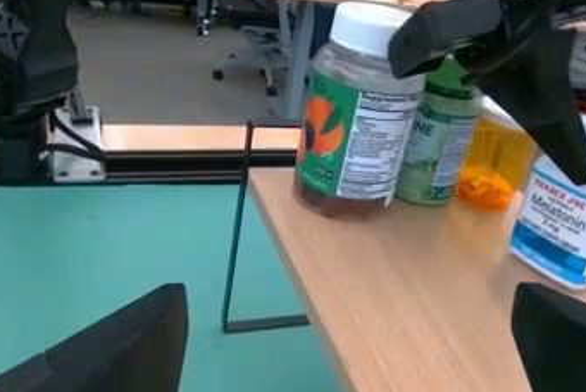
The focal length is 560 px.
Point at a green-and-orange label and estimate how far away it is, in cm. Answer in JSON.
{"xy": [355, 128], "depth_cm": 29.7}
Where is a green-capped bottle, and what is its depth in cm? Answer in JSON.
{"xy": [448, 111], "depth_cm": 32.6}
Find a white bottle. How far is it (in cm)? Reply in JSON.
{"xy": [574, 216], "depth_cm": 28.9}
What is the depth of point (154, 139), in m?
0.69
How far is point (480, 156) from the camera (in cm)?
36.1
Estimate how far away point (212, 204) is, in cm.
58.5
